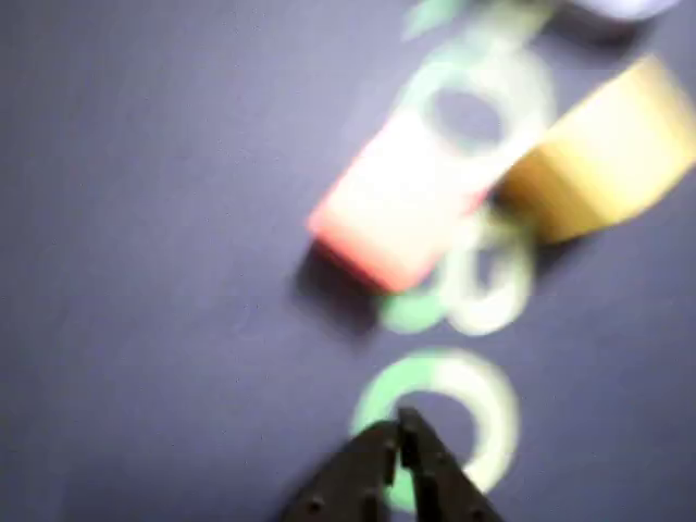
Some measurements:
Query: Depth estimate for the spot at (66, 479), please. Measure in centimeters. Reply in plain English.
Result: From the lens, the spot at (66, 479) is about 8.6 centimeters away.
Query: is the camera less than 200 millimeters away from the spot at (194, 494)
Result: yes
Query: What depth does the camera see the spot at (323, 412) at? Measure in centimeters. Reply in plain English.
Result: In camera coordinates, the spot at (323, 412) has a depth of 9.3 centimeters.
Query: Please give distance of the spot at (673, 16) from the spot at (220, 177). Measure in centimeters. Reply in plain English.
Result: The 3D distance between the spot at (673, 16) and the spot at (220, 177) comes to 15.3 centimeters.
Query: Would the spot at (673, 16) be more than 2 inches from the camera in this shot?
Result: yes
